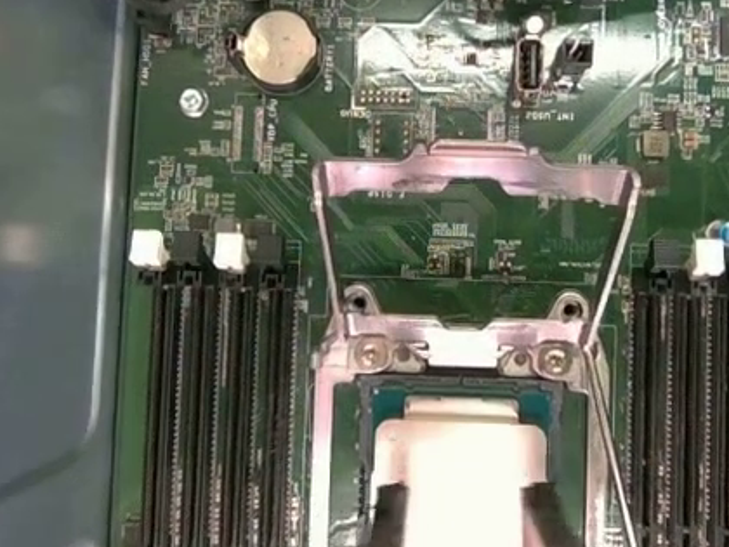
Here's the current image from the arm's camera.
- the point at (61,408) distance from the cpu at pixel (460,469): 95 mm
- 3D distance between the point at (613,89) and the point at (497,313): 67 mm
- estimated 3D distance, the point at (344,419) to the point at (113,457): 62 mm
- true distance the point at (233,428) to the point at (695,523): 120 mm
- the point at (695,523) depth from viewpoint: 171 mm
